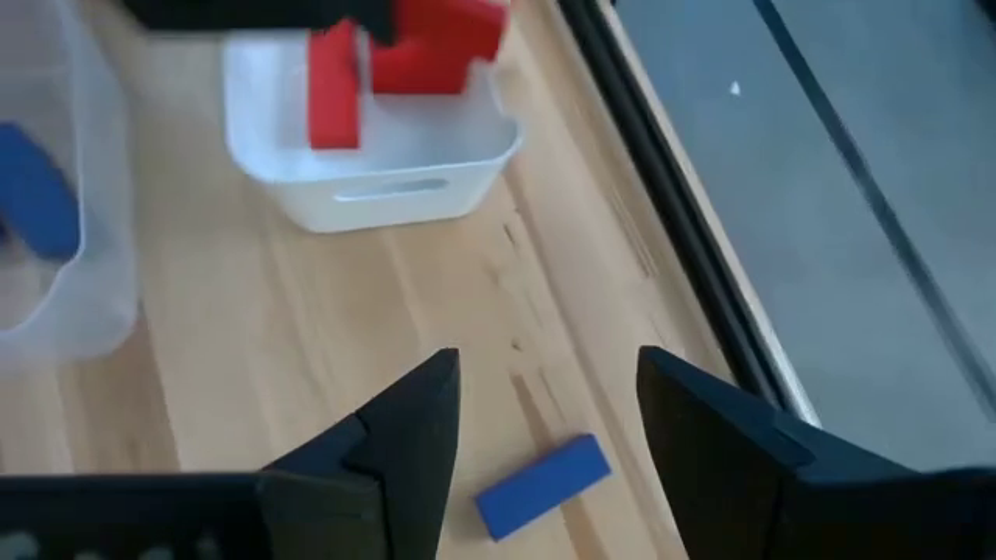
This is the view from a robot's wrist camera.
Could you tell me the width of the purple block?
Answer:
1.1 inches
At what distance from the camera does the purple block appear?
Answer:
10.8 inches
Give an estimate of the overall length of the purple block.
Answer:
3.0 inches
